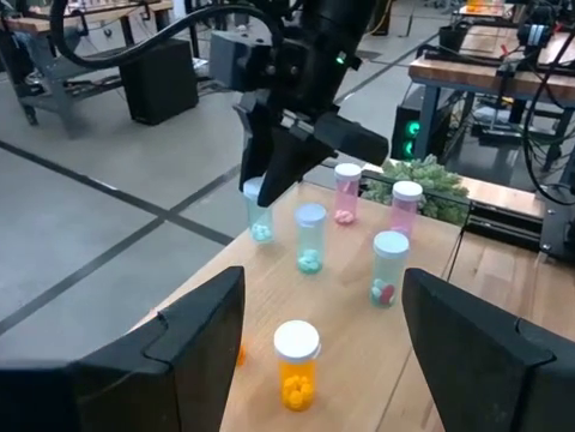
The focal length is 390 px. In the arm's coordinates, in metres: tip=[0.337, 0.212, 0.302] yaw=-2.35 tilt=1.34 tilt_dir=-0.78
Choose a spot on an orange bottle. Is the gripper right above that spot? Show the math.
Orange bottle: pixel (296, 367)
Spot straight below the gripper: below the picture
Error right in the picture ≈ -0.013 m
Error up in the picture ≈ 0.062 m
Picture right, in the arm's axes = (cos(yaw), sin(yaw)) = (cos(-2.35), sin(-2.35)) = (-0.703, -0.711)
Picture up, in the arm's axes = (-sin(yaw), cos(yaw)) = (0.711, -0.703)
Move = error right × picture right + error up × picture up = -0.013 × (-0.703, -0.711) + 0.062 × (0.711, -0.703) = (0.053, -0.034) m
Target = tip + move = (0.337, 0.212) + (0.053, -0.034) = (0.390, 0.178) m
Distance to move = √(0.053² + (-0.034)²) = 0.063 m
Lined up (within 0.02 m)? 0.063 ≥ 0.02, so no
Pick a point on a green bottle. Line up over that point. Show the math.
Green bottle: pixel (259, 219)
Spot straight below the gripper: below the picture
Error right in the picture ≈ -0.048 m
Error up in the picture ≈ 0.231 m
Picture right, in the arm's axes = (cos(yaw), sin(yaw)) = (cos(-2.35), sin(-2.35)) = (-0.703, -0.711)
Picture up, in the arm's axes = (-sin(yaw), cos(yaw)) = (0.711, -0.703)
Move = error right × picture right + error up × picture up = -0.048 × (-0.703, -0.711) + 0.231 × (0.711, -0.703) = (0.198, -0.128) m
Target = tip + move = (0.337, 0.212) + (0.198, -0.128) = (0.535, 0.084) m
Distance to move = √(0.198² + (-0.128)²) = 0.236 m
Lined up to begin with (within 0.02 m)? 0.236 ≥ 0.02, so no
